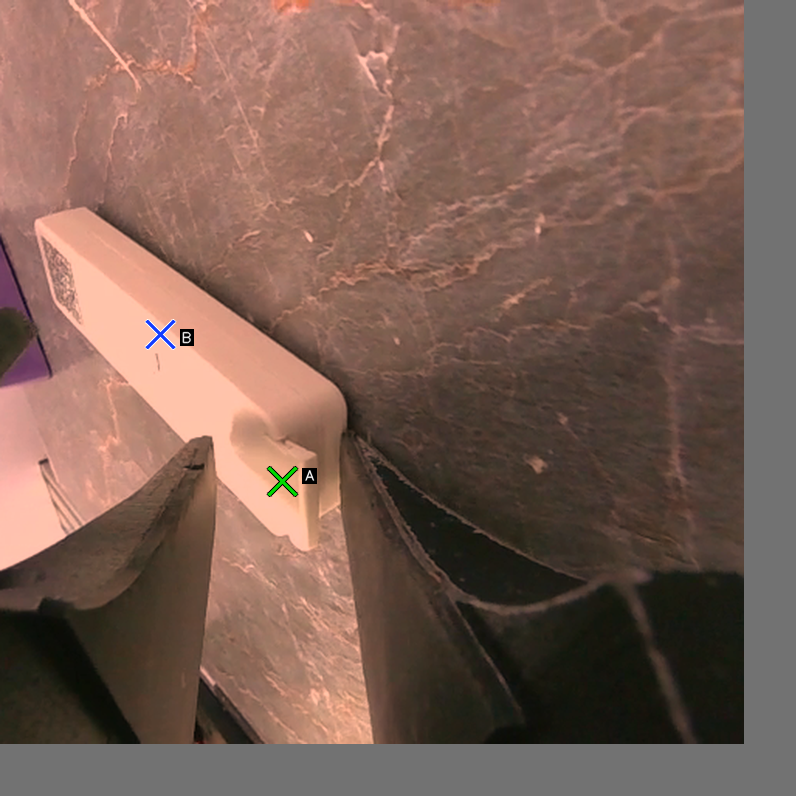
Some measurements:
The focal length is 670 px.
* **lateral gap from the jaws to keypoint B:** 32 mm left
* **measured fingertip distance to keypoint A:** 8 mm
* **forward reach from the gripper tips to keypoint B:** 39 mm
